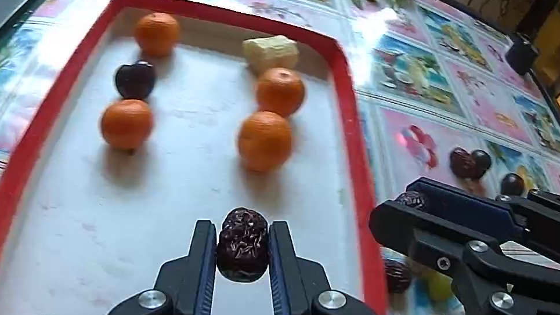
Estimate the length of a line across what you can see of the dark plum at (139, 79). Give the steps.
Real span ~ 2.9 cm
Edge pixels: (113, 78), (156, 81)
Apparent span = sqrt((156 - 113)**2 + (81 - 78)**2) = 43 px
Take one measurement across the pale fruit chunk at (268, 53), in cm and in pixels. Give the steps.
Real span ~ 4.4 cm
Edge pixels: (245, 59), (297, 48)
Apparent span = sqrt((297 - 245)**2 + (59 - 48)**2) = 53 px
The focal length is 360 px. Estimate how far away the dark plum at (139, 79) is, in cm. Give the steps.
Distance = focal length * real span / apparent span = 360 * 2.9 / 43 = 24.3 cm
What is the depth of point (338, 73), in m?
0.297
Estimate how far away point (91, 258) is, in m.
0.168
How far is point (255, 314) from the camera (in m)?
0.171
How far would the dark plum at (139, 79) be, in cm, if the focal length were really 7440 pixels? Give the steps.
Distance = focal length * real span / apparent span = 7440 * 2.9 / 43 = 501.8 cm
